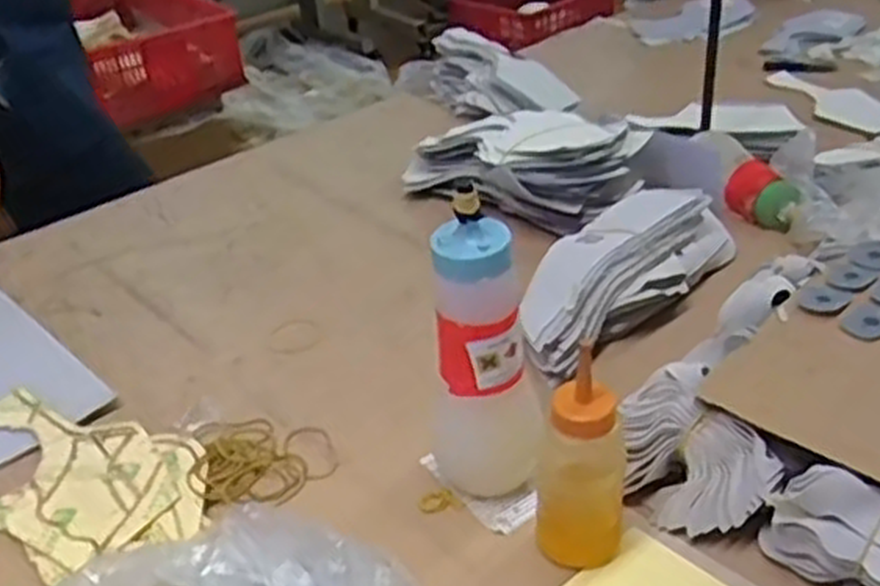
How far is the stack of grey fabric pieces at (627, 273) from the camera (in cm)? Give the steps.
Edges: (527, 356), (721, 221)
Actual span ≈ 19.1 cm
Apparent span = √((721 - 527)² + (356 - 221)²) = 236 px
Focal length ≈ 930 px
Distance = focal length · actual span / apparent span = 930 · 19.1 / 236 = 75.3 cm
